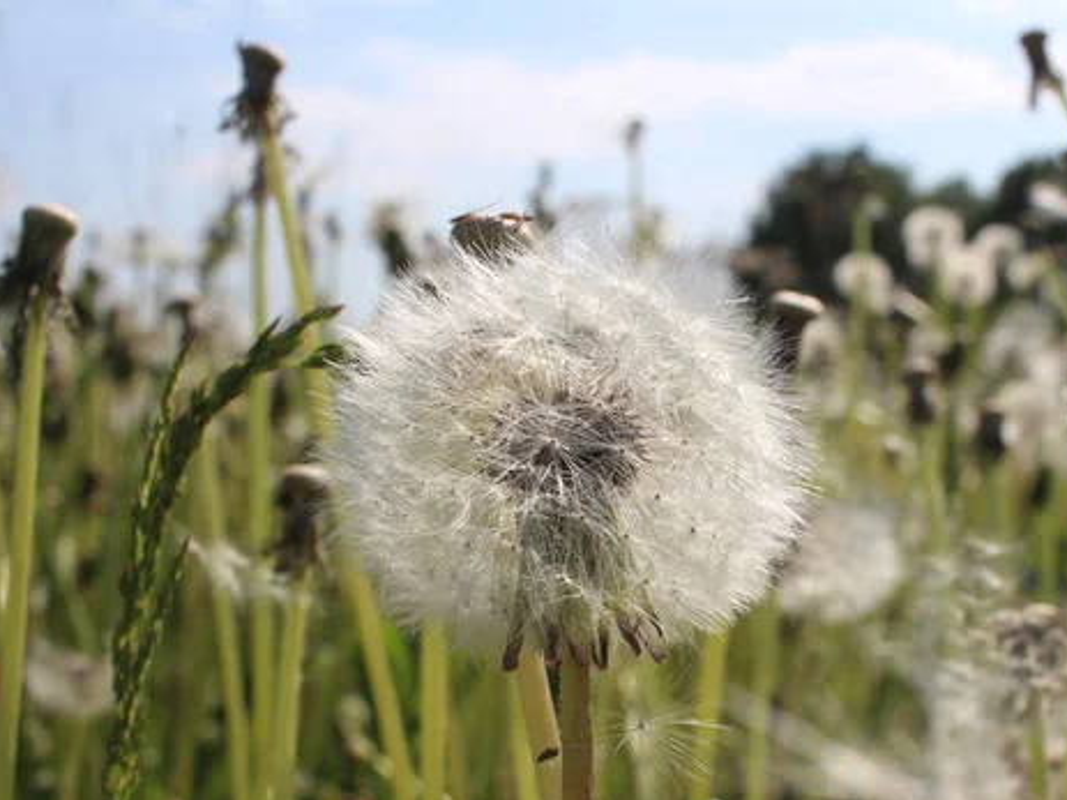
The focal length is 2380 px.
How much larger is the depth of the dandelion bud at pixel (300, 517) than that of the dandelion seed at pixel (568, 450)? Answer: 7.9 centimeters
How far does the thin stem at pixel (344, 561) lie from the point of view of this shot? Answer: 34.4 centimeters
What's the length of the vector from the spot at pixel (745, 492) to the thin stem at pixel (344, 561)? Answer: 9.5 centimeters
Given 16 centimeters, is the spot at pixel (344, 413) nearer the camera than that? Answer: no
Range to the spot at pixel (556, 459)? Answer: 26.4 centimeters
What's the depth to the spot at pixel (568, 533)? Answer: 26.1 centimeters
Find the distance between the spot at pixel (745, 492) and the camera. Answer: 26.8 centimeters
